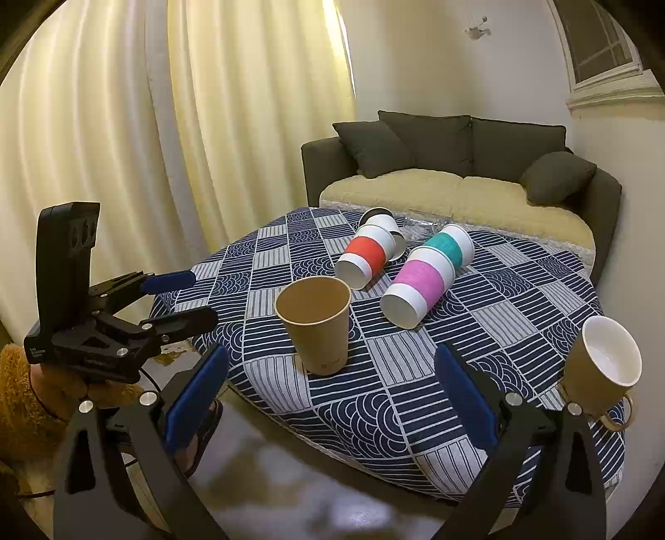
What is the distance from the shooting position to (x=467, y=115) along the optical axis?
101.6cm

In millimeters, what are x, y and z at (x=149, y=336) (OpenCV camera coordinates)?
(-106, 36, 121)

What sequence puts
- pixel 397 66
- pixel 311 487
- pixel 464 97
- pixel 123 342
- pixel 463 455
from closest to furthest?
1. pixel 123 342
2. pixel 463 455
3. pixel 311 487
4. pixel 464 97
5. pixel 397 66

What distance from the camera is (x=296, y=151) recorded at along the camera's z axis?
125.6cm

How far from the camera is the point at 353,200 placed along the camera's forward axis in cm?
99.4

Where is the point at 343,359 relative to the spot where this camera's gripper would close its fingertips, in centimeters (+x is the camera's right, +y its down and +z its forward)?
(1.4, 4.9, 12.4)

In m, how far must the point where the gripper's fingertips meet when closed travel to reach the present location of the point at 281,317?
0.093

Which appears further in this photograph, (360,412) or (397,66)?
(397,66)

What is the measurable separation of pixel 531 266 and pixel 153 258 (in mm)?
1120

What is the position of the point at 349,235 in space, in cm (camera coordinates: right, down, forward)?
(4.5, -8.7, 55.1)

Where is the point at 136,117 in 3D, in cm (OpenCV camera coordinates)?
(-64.5, -53.2, 54.4)

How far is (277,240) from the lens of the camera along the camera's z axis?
577 mm

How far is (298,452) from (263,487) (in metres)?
0.132

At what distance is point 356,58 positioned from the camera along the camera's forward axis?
1228 millimetres

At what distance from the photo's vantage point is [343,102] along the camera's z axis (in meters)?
1.445

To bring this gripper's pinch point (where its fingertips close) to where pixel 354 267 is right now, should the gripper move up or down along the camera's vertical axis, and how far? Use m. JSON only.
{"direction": "up", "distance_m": 0.048}

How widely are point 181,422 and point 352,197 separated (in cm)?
101.2

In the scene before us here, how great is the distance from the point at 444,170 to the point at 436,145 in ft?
0.466

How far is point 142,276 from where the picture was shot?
0.657 feet

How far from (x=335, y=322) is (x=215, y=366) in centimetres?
12.7

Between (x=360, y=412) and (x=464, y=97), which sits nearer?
(x=360, y=412)

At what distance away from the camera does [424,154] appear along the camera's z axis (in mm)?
1171

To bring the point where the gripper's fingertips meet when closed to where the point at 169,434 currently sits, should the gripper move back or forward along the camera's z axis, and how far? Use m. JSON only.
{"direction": "back", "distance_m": 0.073}

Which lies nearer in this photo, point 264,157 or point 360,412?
point 360,412

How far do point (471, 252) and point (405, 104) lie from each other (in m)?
1.349

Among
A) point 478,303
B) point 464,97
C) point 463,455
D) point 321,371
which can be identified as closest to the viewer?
point 463,455

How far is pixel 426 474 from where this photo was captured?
6.43 inches
